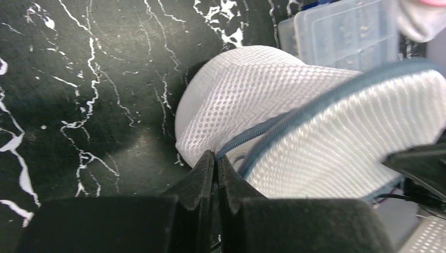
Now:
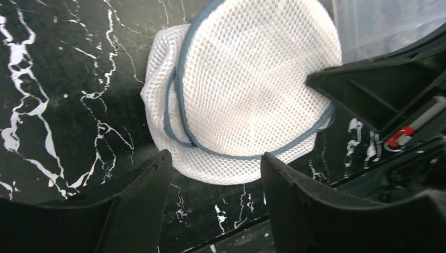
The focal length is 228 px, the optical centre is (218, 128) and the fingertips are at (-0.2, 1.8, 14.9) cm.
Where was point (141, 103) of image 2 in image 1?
[126, 129]
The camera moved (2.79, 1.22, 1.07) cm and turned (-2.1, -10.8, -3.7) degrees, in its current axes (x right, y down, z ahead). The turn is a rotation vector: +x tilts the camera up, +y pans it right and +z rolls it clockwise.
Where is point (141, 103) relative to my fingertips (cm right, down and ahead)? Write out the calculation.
In image 1: (126, 129)
Lens distortion: small
Without the rotation = (126, 129) rotated by (2.1, 10.8, 3.7) degrees = (173, 117)
Shift in x = 173 - 141 = 32 px
Pixels from centre = 173 - 218 = -45 px
Depth = (focal length * move right - pixels from centre * move ahead) / shift = (228 * 2.79 - (-45) * 1.07) / 32 = (636.12 - (-48.15)) / 32 = 684.27 / 32 = 21.4 cm
Right of the camera = (x - centre x) * depth / focal length = (141 - 218) * 21.4 / 228 = -7.2 cm
Down from the camera = (y - centre y) * depth / focal length = (103 - 128) * 21.4 / 228 = -2.3 cm
Offset = (right, down, depth) - fingertips = (-7.2, -2.3, 21.4) - (-0.2, 1.8, 14.9) = (-7.0, -4.1, 6.5) cm
If I closed now, would that point be between the fingertips? no
